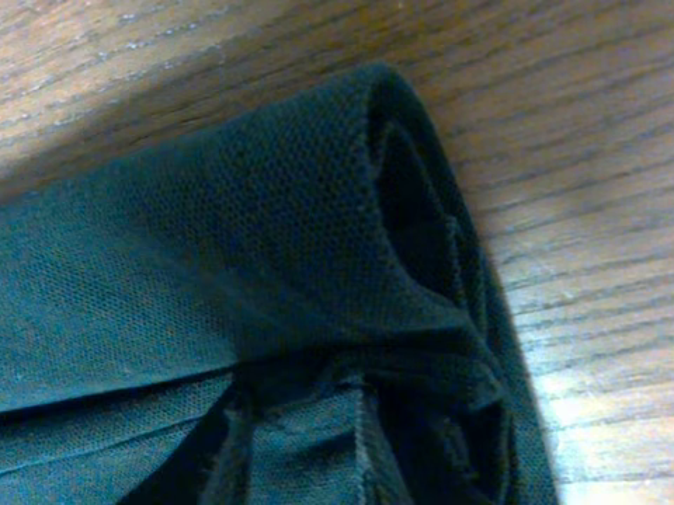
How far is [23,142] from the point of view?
88mm

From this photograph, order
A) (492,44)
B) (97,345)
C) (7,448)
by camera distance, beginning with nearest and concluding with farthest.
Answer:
(492,44)
(97,345)
(7,448)

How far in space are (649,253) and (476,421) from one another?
0.150ft

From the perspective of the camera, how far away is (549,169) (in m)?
0.081

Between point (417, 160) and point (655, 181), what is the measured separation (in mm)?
40

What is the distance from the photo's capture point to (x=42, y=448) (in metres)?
0.113

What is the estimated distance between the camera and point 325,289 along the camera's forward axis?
0.077m

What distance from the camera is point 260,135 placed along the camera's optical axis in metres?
0.069

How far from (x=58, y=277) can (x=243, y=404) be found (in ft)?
0.148

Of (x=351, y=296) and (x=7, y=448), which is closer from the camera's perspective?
(x=351, y=296)

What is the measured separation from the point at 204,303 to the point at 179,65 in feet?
0.145

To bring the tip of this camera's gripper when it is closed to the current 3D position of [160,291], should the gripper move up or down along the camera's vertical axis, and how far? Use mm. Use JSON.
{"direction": "up", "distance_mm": 27}

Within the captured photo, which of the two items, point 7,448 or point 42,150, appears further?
point 7,448

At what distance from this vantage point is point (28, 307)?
0.091 metres

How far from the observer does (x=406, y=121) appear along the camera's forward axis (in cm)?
7.6

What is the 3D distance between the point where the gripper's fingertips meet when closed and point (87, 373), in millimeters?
50

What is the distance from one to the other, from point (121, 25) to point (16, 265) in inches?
2.06

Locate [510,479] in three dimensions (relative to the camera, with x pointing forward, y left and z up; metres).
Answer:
(0.102, -0.038, -0.050)

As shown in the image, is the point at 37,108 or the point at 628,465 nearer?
the point at 37,108

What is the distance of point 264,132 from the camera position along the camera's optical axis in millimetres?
69

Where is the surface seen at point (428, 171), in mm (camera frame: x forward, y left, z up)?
(80, -16, 14)

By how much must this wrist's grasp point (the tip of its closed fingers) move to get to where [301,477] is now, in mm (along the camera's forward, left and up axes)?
(12, 2, -19)

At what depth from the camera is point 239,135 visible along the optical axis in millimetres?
71

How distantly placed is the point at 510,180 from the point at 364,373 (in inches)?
1.79

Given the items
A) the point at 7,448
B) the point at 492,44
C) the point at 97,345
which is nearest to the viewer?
the point at 492,44

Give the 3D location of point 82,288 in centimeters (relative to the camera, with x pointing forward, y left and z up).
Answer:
(8.8, 5.1, -0.7)

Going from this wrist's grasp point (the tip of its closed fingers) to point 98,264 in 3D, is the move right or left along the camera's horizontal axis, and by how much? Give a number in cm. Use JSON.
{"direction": "left", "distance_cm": 3.9}
